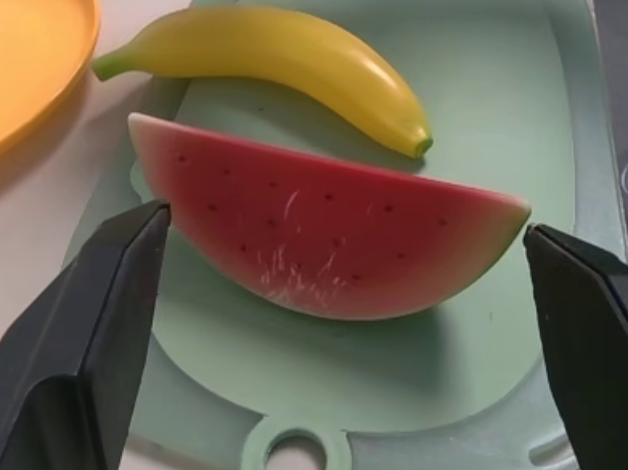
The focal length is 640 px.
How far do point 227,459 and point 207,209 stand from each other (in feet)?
0.27

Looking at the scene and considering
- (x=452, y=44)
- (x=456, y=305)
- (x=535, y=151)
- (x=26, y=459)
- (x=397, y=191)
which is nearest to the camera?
(x=26, y=459)

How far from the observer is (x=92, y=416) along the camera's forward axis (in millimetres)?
83

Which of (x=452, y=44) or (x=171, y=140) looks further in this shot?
(x=452, y=44)

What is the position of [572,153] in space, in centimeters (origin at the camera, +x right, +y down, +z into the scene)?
(11.1, -3.5, 27.4)

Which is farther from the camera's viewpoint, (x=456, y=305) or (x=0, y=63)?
(x=0, y=63)

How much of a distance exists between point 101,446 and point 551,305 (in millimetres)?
80

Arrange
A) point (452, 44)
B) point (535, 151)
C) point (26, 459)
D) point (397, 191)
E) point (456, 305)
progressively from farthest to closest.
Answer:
point (452, 44), point (535, 151), point (456, 305), point (397, 191), point (26, 459)

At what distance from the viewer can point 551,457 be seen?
0.20 meters

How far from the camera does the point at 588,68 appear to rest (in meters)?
0.31

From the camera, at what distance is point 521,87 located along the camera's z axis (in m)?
0.30

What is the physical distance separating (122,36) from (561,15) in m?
0.24

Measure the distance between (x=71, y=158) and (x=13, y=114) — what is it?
0.146 feet

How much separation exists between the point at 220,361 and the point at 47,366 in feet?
0.47

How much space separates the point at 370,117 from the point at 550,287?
16.6cm

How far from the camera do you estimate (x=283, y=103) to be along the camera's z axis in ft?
0.99

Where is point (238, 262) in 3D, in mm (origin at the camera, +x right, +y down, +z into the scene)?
(-26, 9, 218)

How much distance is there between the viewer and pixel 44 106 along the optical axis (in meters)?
0.28

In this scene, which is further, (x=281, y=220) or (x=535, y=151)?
(x=535, y=151)

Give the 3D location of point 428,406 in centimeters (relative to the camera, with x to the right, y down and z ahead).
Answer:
(3.7, 5.5, 20.9)

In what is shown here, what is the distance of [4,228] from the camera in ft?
0.88

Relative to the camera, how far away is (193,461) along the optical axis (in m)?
0.20

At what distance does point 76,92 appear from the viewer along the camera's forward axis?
0.32 meters
